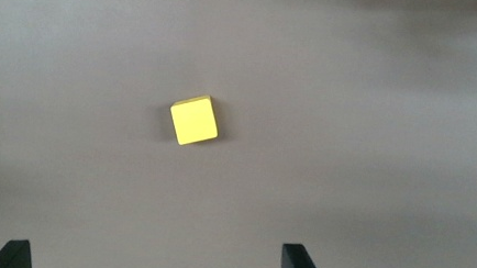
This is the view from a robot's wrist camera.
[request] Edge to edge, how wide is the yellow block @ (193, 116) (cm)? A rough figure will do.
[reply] 5 centimetres
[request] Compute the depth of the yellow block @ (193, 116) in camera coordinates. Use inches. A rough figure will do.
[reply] 21 inches
